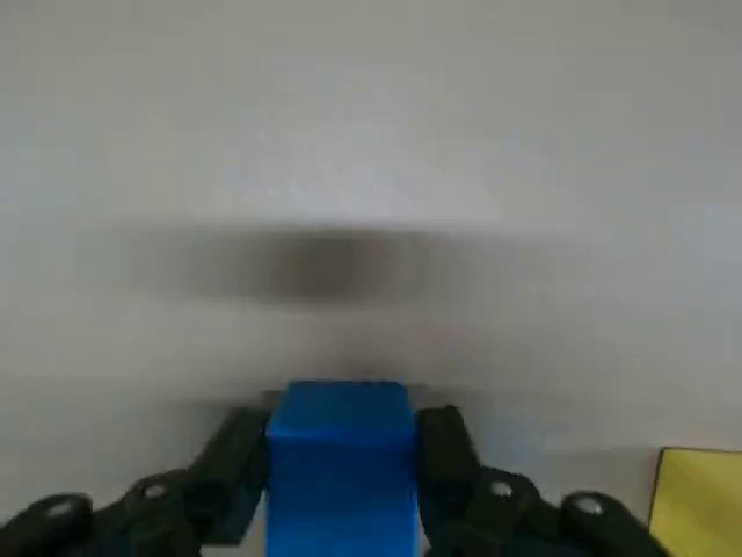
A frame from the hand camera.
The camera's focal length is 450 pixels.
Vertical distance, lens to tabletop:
7.1 inches
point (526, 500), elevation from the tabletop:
3.7 inches
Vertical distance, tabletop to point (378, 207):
0.0 inches
